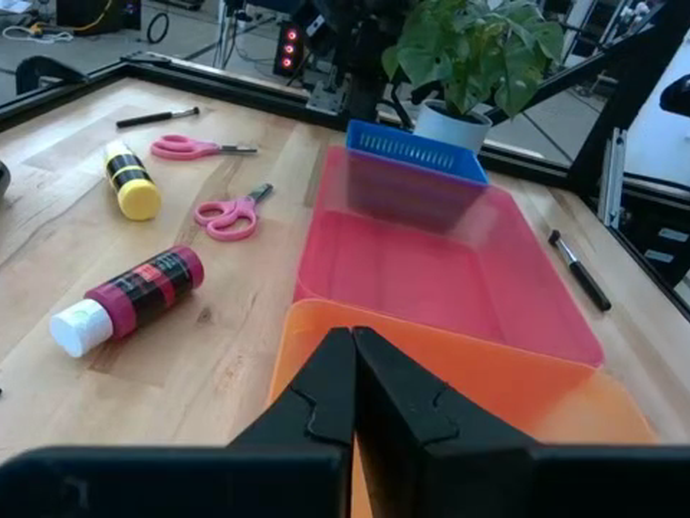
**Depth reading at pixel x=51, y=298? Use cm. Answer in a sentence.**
Along the camera's viewing axis, pixel x=51, y=298 is 28.5 centimeters out.

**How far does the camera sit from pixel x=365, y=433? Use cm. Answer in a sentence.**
The distance between the lens and pixel x=365, y=433 is 8.5 centimeters.

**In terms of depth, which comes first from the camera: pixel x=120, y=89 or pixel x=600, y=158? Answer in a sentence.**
Between pixel x=120, y=89 and pixel x=600, y=158, the lens is nearest to pixel x=120, y=89.

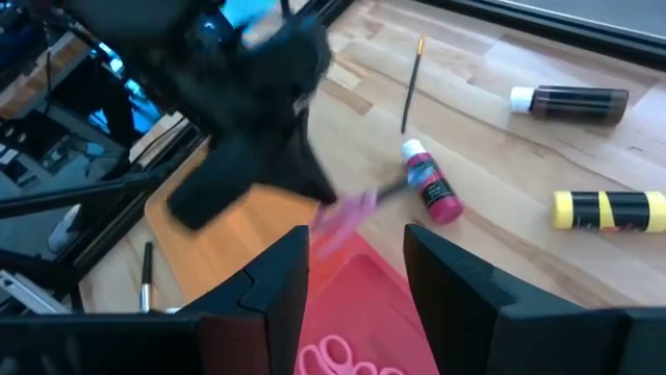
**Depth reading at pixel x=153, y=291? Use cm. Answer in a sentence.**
Along the camera's viewing axis, pixel x=153, y=291 is 49.4 centimeters out.

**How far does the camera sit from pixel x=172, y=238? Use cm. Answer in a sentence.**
The distance between the lens and pixel x=172, y=238 is 52.3 centimeters.

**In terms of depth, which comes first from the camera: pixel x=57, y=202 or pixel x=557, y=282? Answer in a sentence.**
Between pixel x=57, y=202 and pixel x=557, y=282, the lens is nearest to pixel x=557, y=282.

